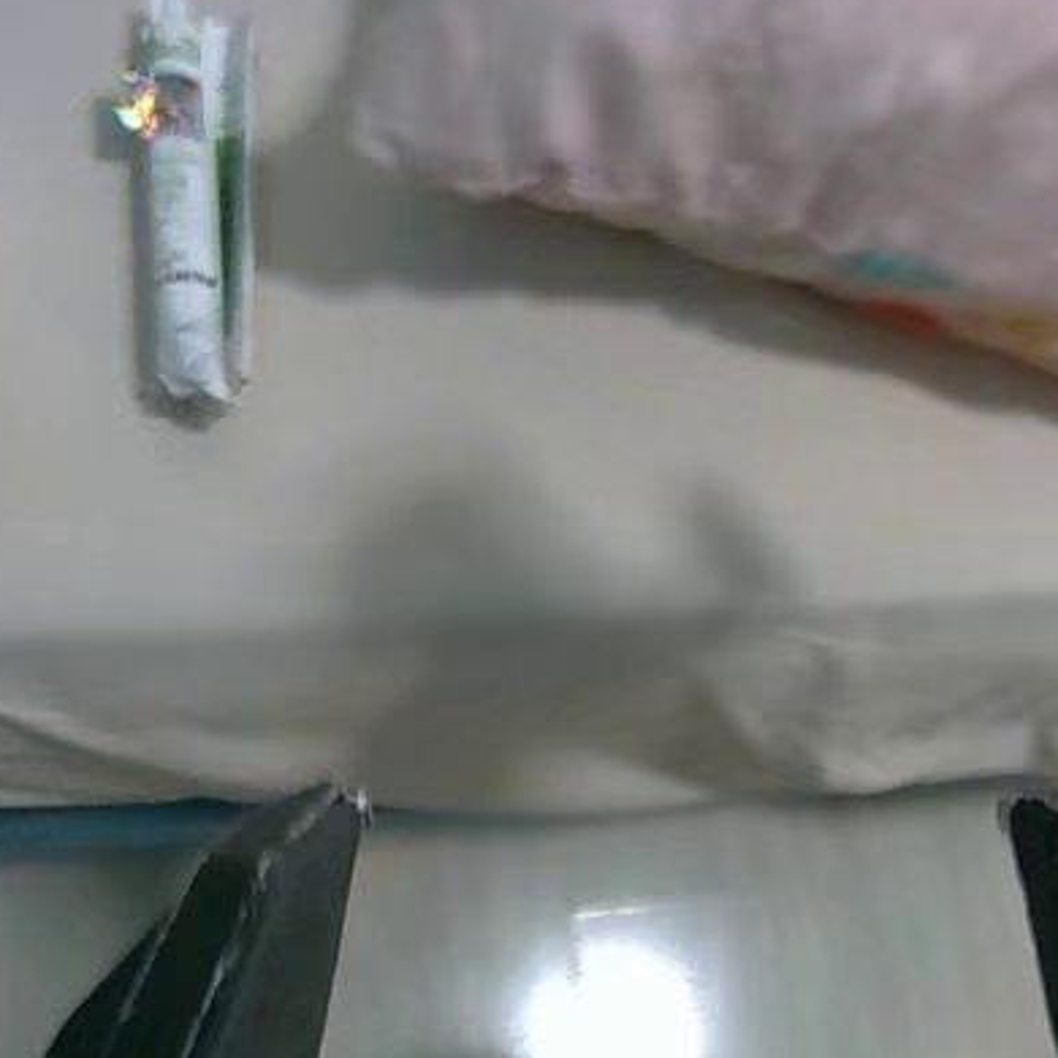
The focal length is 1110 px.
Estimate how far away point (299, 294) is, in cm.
34.2
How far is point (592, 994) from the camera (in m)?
0.746
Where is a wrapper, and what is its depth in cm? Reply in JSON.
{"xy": [185, 207], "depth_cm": 33.6}
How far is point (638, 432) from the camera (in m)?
0.360
